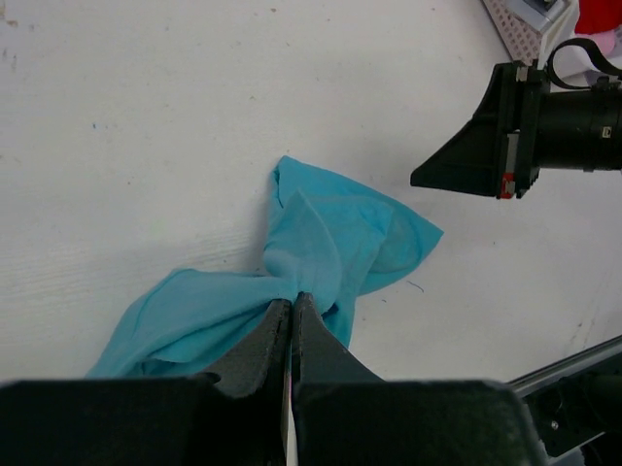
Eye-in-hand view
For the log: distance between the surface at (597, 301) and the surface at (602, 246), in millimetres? approximately 87mm
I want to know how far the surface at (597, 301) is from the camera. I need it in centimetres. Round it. approximately 52cm
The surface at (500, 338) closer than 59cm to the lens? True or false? true
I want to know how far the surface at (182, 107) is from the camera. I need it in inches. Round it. approximately 15in
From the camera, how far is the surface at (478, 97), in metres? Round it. approximately 0.53m
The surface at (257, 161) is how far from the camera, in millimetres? approximately 399mm
